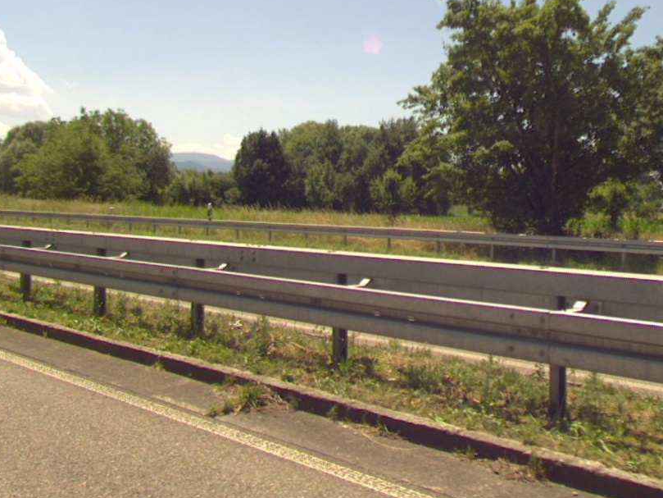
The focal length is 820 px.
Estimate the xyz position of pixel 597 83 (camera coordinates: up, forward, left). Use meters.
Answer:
(4.44, 21.93, -7.42)

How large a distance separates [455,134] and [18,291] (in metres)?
19.0

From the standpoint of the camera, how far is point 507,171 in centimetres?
2898

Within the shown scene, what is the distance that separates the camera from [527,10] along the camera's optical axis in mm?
22803

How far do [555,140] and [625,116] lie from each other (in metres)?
2.96

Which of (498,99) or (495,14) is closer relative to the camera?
(495,14)

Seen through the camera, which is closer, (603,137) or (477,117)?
(603,137)

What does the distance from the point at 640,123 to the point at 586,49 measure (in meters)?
3.72

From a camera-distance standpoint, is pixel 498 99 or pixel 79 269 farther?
pixel 498 99

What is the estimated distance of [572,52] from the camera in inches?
878

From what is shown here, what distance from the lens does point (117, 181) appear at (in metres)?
56.3

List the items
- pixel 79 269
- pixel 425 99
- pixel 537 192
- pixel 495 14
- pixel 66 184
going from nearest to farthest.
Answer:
1. pixel 79 269
2. pixel 495 14
3. pixel 537 192
4. pixel 425 99
5. pixel 66 184

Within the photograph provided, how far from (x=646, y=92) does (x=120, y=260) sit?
17438 millimetres

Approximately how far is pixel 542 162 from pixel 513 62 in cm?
304

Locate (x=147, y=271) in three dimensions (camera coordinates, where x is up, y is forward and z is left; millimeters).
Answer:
(-188, 7947, 1730)

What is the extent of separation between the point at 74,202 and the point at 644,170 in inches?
1350

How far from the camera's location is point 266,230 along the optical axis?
29.6 m

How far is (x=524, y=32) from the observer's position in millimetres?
22203

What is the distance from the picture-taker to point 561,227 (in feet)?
77.9

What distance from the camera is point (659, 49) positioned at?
2177cm

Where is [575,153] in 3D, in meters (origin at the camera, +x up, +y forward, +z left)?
(2.83, 24.35, -7.49)

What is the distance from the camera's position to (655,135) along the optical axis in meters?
21.4

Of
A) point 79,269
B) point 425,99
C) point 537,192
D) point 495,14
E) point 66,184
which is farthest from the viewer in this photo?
point 66,184
